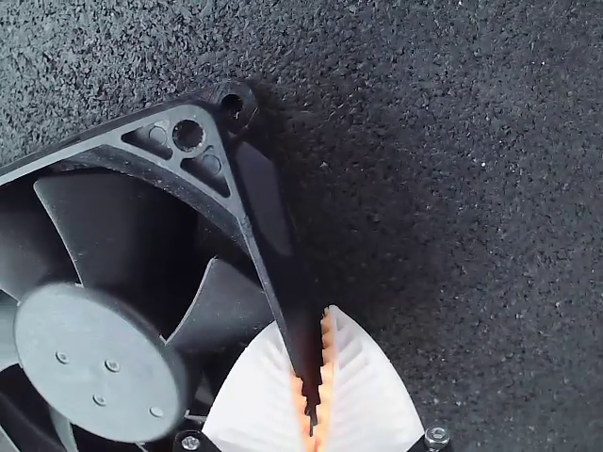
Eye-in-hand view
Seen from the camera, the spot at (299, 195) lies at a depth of 0.108 m.
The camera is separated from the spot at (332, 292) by 0.117 m.
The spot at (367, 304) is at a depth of 0.117 m.
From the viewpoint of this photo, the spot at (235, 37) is 0.096 m away.
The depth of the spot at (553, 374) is 0.118 m.
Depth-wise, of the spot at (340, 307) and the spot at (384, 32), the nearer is the spot at (384, 32).
